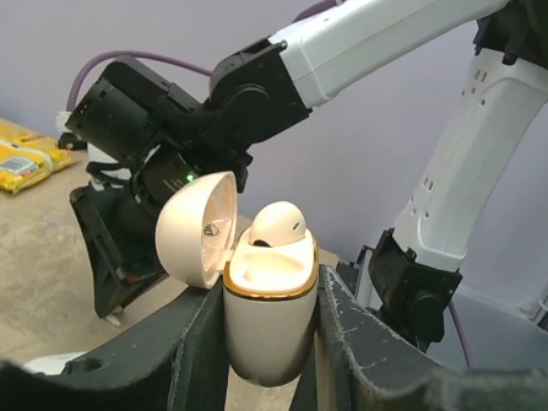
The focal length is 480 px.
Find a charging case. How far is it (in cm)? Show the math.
Position in the image: (269, 281)
Edges: (191, 183), (307, 352)
Size in pixels = sqrt((307 - 191)**2 + (352 - 183)**2) = 205 px
Real size ~ 5.0 cm
Distance from the camera = focal length * real size / size in pixels = 480 * 5.0 / 205 = 11.7 cm
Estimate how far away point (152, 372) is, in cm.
6.8
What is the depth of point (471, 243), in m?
0.76
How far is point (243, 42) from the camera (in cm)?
74.4
